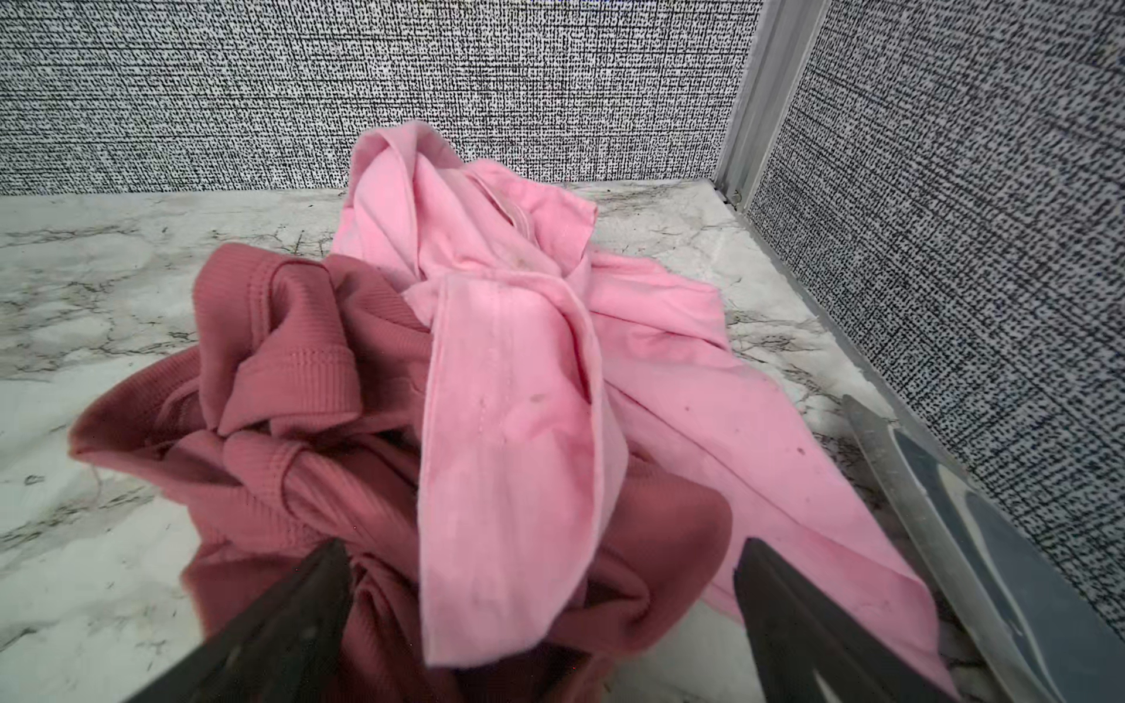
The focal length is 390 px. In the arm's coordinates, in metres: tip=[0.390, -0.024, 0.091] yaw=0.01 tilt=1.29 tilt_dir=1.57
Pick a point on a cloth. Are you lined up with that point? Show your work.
Cloth: pixel (314, 347)
Spot straight below the gripper: (542, 562)
Offset right in the picture ~ -0.068 m
Offset up in the picture ~ 0.052 m
Picture right, in the arm's axes = (cos(yaw), sin(yaw)) = (cos(0.01), sin(0.01)) = (1.000, 0.010)
Picture up, in the arm's axes = (-sin(yaw), cos(yaw)) = (-0.010, 1.000)
Move = offset right * picture right + offset up * picture up = -0.068 * (1.000, 0.010) + 0.052 * (-0.010, 1.000) = (-0.069, 0.051) m
Goal = tip + move = (0.390, -0.024) + (-0.069, 0.051) = (0.321, 0.027) m
Distance to move = sqrt((-0.069)**2 + 0.051**2) = 0.086 m
Lined up (within 0.02 m)? 0.086 >= 0.02, so no
